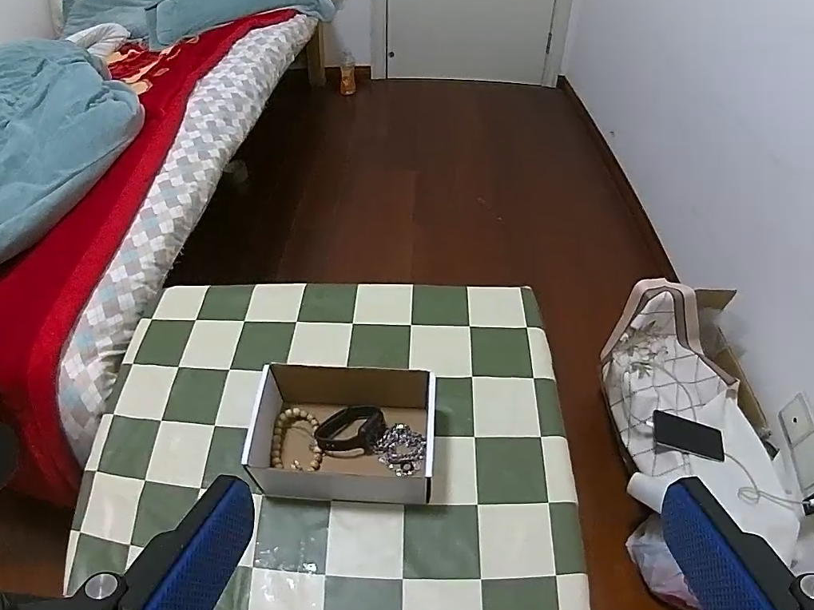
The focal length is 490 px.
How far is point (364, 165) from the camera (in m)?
1.66
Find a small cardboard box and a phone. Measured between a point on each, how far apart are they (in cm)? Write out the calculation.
Small cardboard box: at (320, 390), depth ≈ 52.6 cm
Phone: at (675, 433), depth ≈ 81.9 cm
Gap in the image plane ≈ 55.6 cm
Depth gap = 81.9 - 52.6 = 29.3 cm
Total distance = sqrt(gap in the image plane^2 + depth gap^2) = sqrt(55.6^2 + 29.3^2) = 62.8 cm
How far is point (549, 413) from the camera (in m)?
0.56
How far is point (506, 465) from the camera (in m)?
0.52
